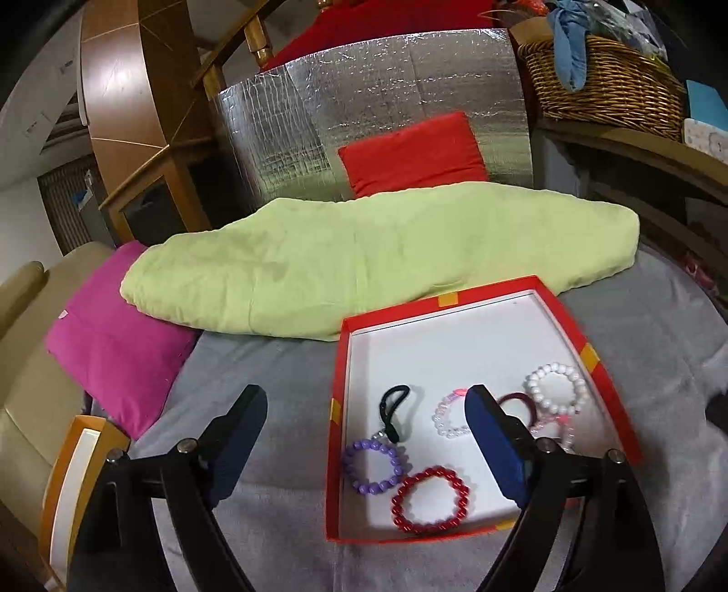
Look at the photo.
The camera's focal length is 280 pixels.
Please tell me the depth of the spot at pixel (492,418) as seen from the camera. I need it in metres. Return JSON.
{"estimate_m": 0.086}
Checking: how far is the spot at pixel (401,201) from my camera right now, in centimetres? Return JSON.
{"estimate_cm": 54.8}
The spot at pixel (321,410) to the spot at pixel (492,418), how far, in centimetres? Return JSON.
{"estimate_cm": 24.1}
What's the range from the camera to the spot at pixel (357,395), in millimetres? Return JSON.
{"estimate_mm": 292}
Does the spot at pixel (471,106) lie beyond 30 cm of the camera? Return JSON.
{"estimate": true}
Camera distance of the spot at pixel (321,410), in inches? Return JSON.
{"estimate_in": 11.7}
